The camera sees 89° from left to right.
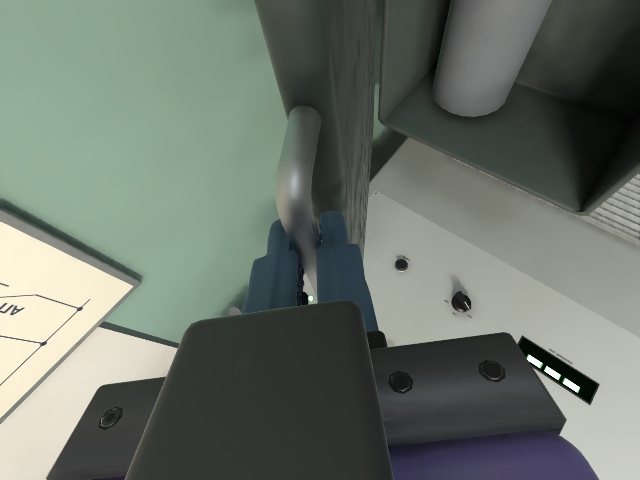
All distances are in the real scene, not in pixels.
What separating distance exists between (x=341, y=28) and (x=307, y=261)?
0.10 meters

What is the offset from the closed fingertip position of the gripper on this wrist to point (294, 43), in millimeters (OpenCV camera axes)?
(-3, -57, -63)

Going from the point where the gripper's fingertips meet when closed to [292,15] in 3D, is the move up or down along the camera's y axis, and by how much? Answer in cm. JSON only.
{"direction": "up", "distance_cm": 6.1}

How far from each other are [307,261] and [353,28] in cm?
12.9

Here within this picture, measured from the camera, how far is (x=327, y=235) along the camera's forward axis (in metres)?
0.13

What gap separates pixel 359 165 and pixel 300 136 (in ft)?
0.62

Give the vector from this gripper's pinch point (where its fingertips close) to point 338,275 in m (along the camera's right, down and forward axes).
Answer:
(0.010, 0.012, -0.049)

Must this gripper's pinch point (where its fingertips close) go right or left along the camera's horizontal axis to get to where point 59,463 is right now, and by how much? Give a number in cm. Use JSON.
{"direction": "left", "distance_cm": 4.6}

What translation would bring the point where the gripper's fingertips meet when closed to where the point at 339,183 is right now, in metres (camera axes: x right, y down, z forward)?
(0.014, -0.028, 0.005)

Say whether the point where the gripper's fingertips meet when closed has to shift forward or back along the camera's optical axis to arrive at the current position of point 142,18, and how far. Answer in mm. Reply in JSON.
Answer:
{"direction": "forward", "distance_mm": 201}

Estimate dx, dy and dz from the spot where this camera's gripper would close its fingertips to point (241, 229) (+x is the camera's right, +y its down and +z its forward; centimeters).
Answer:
(-17.0, -2.3, 56.2)

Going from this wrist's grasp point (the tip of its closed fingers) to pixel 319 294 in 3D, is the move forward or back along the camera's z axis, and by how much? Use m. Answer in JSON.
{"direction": "back", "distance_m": 0.053}

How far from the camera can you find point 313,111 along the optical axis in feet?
0.38

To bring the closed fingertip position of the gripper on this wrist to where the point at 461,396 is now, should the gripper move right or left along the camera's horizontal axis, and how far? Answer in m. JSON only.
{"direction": "right", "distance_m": 0.030}

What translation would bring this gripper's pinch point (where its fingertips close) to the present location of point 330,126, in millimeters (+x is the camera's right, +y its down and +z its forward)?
(8, -45, -30)

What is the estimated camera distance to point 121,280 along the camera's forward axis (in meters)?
0.52

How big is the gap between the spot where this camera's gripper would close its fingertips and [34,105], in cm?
35.4

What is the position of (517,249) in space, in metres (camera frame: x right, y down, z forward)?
(0.451, 0.022, 0.742)

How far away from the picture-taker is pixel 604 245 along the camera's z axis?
72.1 centimetres

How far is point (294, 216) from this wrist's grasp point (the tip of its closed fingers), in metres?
0.05
